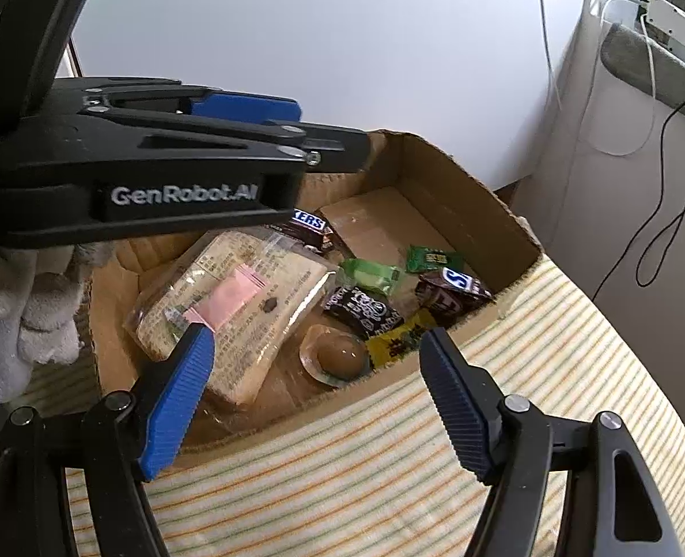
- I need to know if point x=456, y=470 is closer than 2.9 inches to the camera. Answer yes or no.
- No.
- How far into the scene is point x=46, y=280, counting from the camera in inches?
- About 3.7 inches.
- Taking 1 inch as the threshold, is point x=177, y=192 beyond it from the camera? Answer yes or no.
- Yes.
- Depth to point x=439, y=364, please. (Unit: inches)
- About 4.1 inches.
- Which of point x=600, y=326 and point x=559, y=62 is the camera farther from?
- Point x=559, y=62.
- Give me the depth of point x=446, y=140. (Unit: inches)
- About 15.2 inches.
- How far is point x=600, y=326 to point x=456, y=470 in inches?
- About 6.5 inches.
